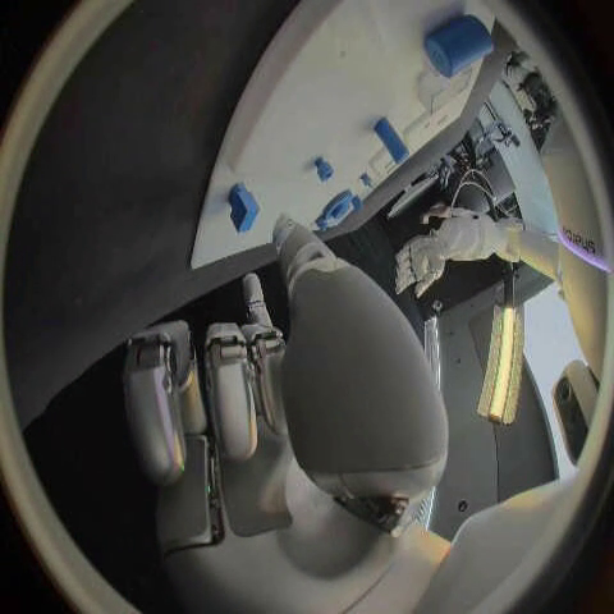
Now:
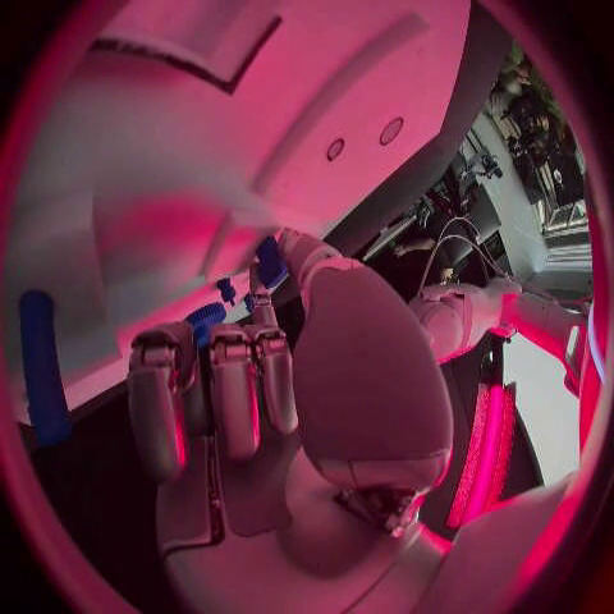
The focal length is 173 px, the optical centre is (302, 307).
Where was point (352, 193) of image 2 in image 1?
[419, 144]
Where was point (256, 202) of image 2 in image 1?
[401, 138]
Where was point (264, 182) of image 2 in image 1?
[408, 131]
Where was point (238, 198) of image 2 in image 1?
[400, 134]
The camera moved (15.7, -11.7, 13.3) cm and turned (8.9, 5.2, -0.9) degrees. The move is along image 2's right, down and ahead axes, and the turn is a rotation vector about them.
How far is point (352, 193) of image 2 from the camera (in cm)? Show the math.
In image 1: (419, 144)
Lens distortion: too large to triangulate
Estimated depth ≈ 15.4 cm
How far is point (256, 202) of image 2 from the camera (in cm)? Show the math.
In image 1: (401, 138)
Lens distortion: too large to triangulate
Estimated depth ≈ 9.0 cm
